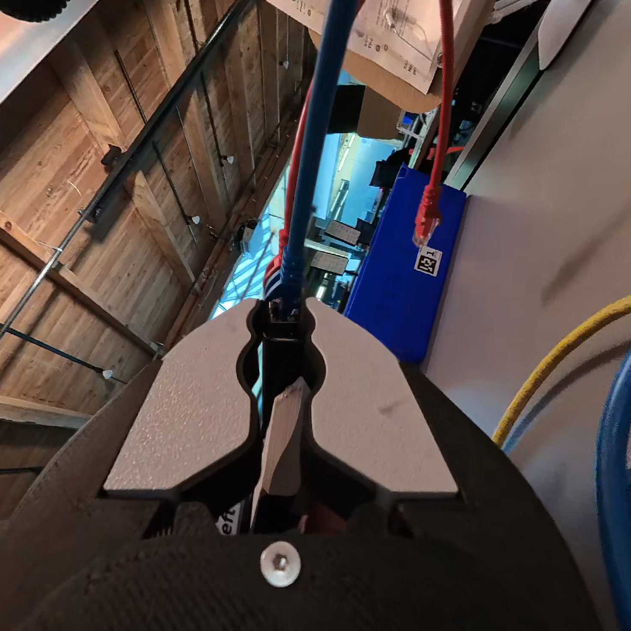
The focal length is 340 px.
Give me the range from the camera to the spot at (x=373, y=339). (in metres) 0.105
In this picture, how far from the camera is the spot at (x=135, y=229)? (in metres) 4.004
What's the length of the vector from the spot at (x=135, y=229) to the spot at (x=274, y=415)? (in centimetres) 457.1
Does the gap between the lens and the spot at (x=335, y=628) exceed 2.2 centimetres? Yes.
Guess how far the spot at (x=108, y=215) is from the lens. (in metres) 3.495
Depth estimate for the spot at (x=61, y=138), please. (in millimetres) 2683
